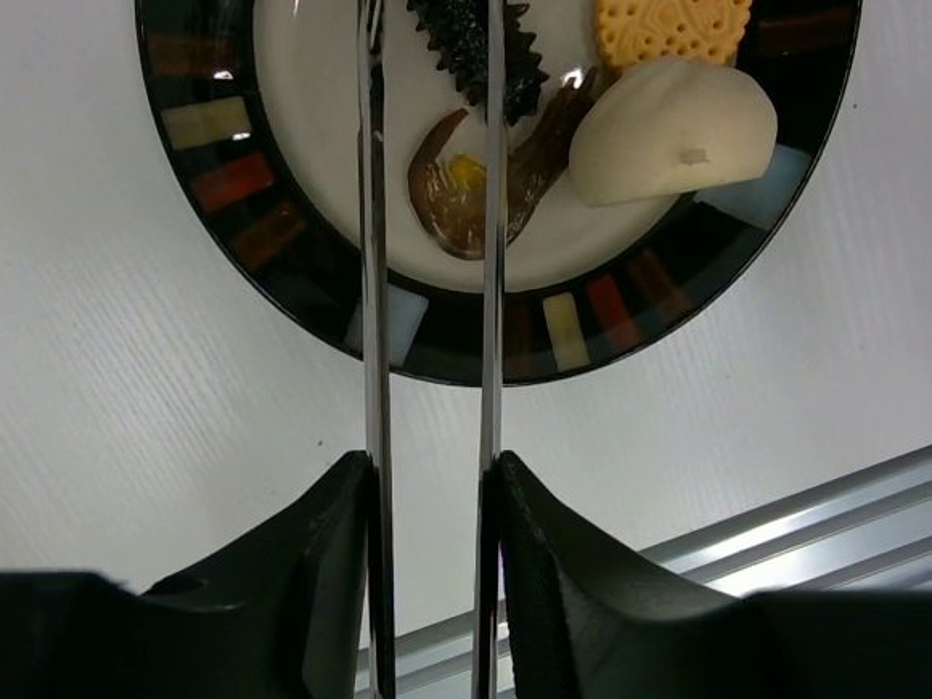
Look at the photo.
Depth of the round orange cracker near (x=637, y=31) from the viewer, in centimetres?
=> 19.9 centimetres, roughly.
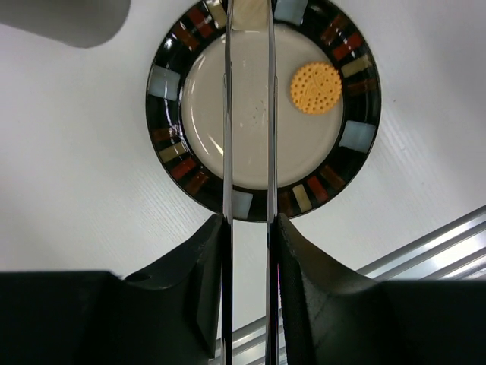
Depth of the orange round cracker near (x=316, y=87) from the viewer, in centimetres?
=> 27.9 centimetres, roughly.
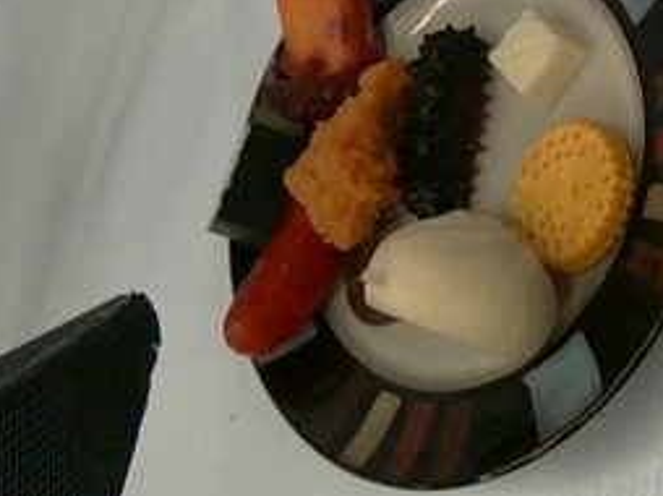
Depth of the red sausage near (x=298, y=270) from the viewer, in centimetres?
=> 37.8 centimetres, roughly.
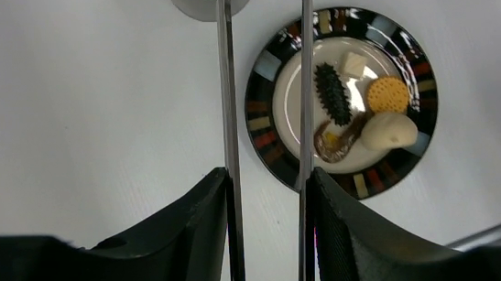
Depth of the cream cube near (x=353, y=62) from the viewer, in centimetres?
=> 40.7 centimetres, roughly.
